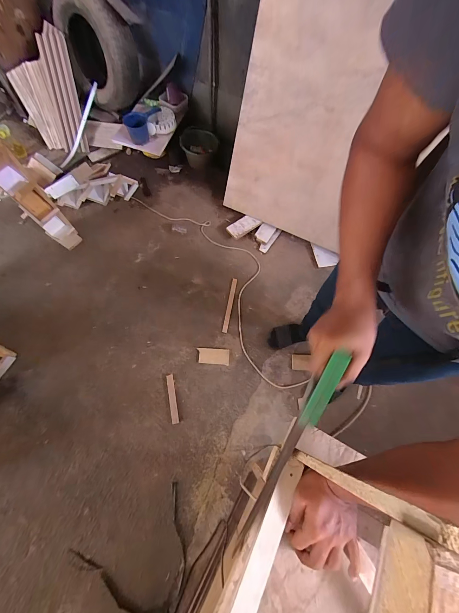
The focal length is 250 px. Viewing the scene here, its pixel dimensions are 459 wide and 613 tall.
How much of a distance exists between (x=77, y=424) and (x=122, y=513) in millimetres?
455

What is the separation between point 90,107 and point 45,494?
2.19 metres

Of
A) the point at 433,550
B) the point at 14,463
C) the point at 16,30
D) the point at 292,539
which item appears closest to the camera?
the point at 433,550

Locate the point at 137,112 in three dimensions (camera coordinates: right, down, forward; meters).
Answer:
(-0.538, -1.133, 1.465)

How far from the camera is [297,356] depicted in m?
1.36

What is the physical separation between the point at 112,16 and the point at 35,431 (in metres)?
1.95

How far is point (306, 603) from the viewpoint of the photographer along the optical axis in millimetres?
423

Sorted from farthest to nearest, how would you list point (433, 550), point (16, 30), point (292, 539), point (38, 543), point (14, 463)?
point (16, 30) > point (14, 463) > point (38, 543) > point (292, 539) > point (433, 550)

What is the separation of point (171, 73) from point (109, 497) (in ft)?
7.97

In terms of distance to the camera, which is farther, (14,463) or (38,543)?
(14,463)

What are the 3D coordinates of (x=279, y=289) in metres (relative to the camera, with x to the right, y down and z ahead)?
(0.302, -0.104, 1.497)

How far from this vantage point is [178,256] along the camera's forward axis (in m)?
1.53

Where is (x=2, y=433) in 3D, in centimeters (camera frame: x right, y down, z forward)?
(-110.3, 61.7, 121.9)

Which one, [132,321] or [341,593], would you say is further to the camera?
[132,321]

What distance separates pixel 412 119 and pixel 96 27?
1.65 metres

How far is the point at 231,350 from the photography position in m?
1.35

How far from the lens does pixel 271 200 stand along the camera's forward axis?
1462 mm

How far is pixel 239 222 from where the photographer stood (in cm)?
159.6

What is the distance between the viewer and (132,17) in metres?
1.16

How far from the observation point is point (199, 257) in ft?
5.01

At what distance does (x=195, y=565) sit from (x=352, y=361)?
4.213 feet

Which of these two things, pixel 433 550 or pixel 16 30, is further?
pixel 16 30

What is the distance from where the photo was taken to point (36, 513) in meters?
1.12
